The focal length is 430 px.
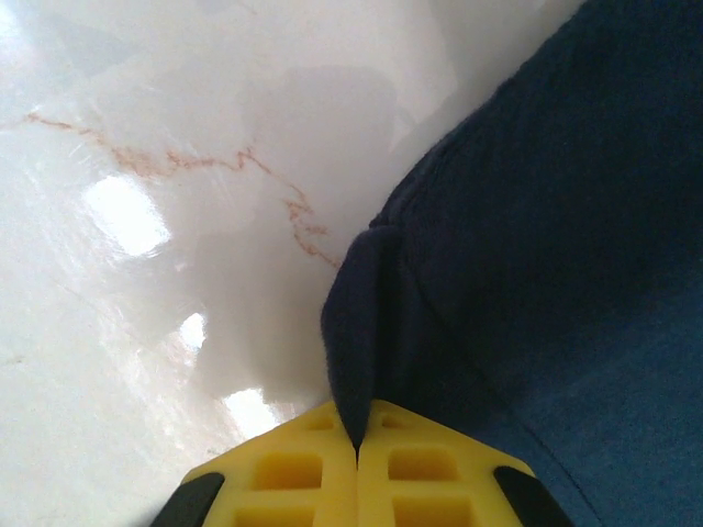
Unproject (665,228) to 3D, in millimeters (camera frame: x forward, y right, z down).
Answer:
(91, 67, -7)

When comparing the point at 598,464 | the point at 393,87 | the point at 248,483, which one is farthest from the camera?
the point at 598,464

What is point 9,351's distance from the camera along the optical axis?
9.1cm

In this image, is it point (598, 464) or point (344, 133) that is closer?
point (344, 133)

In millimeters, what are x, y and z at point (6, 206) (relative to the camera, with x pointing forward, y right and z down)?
(83, -67, -11)

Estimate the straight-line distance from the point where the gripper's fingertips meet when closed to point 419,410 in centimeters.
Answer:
1.6

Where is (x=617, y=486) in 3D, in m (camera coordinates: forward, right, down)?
(0.116, 0.072, 0.061)

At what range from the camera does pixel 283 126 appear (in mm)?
83

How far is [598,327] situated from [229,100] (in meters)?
0.093

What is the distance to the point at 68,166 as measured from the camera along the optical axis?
8.2cm

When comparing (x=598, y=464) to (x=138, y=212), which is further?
(x=598, y=464)

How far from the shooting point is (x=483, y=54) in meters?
0.083

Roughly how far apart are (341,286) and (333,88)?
0.039 metres

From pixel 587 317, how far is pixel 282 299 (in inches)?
2.68

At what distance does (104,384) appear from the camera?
0.095 m

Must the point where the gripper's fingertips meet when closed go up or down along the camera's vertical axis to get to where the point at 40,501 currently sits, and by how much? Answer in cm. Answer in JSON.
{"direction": "down", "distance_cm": 2.2}

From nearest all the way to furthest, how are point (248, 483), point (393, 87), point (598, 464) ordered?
point (248, 483) → point (393, 87) → point (598, 464)

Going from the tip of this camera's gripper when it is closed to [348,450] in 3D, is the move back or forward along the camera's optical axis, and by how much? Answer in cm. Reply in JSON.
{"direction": "back", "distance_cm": 2.4}

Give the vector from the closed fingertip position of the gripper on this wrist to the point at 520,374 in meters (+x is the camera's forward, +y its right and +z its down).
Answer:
(0.007, 0.038, -0.009)

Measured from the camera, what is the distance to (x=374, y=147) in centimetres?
8.6

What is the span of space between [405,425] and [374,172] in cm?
4.9

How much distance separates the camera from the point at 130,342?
0.093m

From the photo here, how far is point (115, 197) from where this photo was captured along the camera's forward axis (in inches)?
3.31

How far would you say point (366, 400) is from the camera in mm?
86

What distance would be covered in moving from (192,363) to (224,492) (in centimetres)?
4.2
